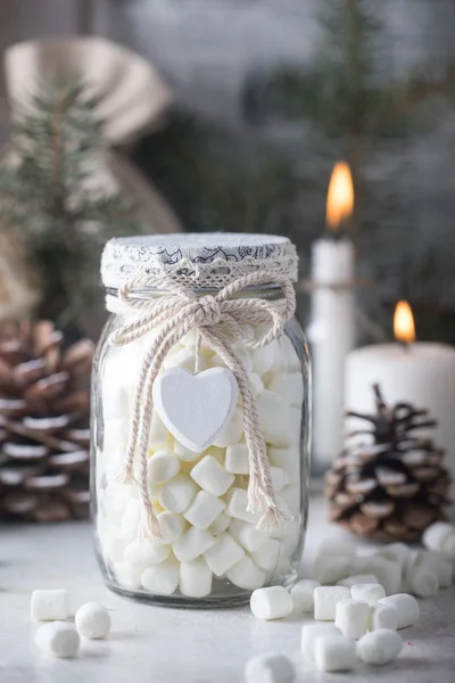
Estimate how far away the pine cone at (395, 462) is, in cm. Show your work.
Edges: (376, 383), (376, 540)
Actual span: about 6.7 cm
Span in pixels = 540 - 383 = 157 px
Focal length: about 1410 px
Depth = focal length * actual span / span in pixels = 1410 * 6.7 / 157 = 60.2 cm
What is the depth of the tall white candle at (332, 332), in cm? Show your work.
Edges: (334, 166), (334, 457)
Actual span: about 14.4 cm
Span in pixels = 457 - 166 = 291 px
Depth = focal length * actual span / span in pixels = 1410 * 14.4 / 291 = 69.8 cm
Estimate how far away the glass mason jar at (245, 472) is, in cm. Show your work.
Edges: (200, 234), (200, 606)
Actual span: about 13.4 cm
Span in pixels = 606 - 234 = 372 px
Depth = focal length * actual span / span in pixels = 1410 * 13.4 / 372 = 50.8 cm
